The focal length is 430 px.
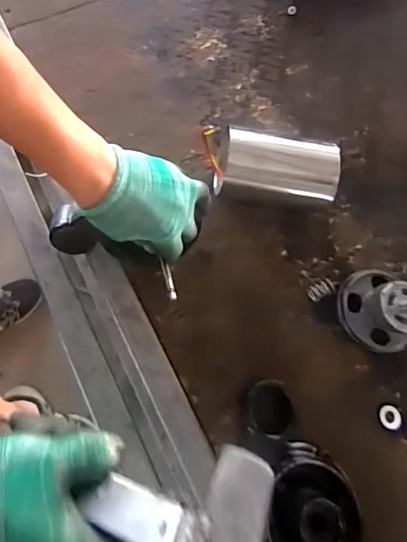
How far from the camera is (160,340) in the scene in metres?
0.545

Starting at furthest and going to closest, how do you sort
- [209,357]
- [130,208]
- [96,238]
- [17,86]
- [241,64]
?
[241,64] → [209,357] → [96,238] → [130,208] → [17,86]

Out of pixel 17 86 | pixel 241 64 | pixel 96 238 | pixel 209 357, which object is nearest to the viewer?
pixel 17 86

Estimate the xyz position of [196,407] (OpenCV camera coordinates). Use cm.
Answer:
(-1.4, 13.2, 53.6)

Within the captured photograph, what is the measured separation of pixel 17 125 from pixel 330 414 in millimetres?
453

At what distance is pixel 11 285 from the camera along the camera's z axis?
3.985 feet

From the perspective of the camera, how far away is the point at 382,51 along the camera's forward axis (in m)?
0.635

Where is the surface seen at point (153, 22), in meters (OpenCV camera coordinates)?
(-0.077, -0.390, 0.595)

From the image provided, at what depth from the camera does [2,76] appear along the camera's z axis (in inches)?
11.33

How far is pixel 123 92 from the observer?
1.902ft

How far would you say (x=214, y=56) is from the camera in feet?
1.985

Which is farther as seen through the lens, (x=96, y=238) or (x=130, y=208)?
(x=96, y=238)

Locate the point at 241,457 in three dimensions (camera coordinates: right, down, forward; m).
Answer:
(0.020, 0.109, 0.331)

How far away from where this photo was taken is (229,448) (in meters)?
0.336

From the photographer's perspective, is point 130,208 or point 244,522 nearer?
point 244,522

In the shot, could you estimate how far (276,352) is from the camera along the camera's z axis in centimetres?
55.9

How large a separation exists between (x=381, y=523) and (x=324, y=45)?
23.17 inches

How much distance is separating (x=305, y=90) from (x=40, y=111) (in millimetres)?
437

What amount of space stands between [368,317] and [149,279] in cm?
25.8

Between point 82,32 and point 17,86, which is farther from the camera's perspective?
point 82,32

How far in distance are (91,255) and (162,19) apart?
38.4 cm

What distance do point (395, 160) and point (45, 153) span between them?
49.4 centimetres

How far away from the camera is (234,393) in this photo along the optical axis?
1.769ft
